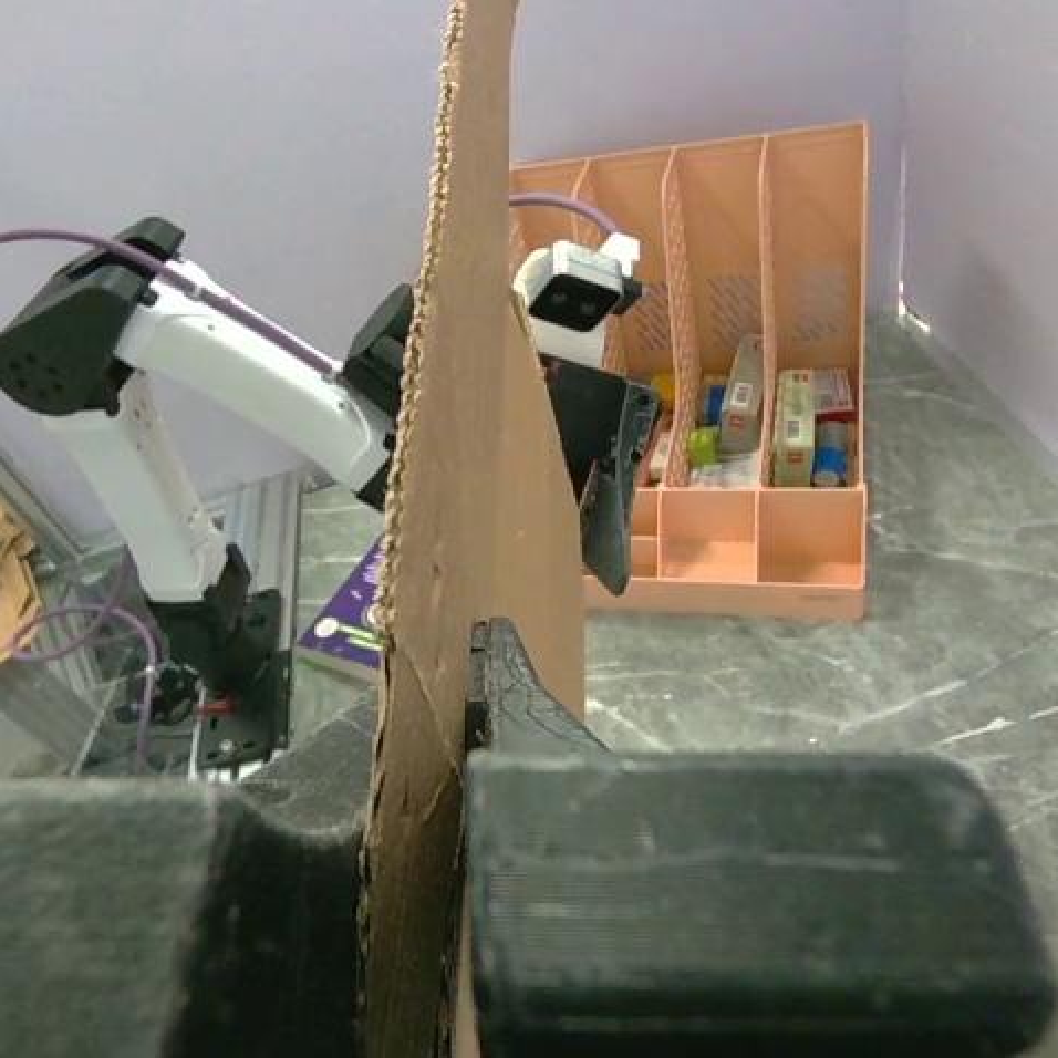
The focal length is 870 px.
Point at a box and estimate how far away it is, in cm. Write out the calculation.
Position in the image: (716, 215)
Opposite edges: (689, 144), (689, 609)
Apparent span = 609 - 144 = 465 px
Actual span: about 41.5 cm
Distance from the camera = focal length * actual span / apparent span = 870 * 41.5 / 465 = 77.6 cm
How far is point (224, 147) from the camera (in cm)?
80.1
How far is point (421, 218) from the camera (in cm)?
87.2
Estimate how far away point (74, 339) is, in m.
0.524
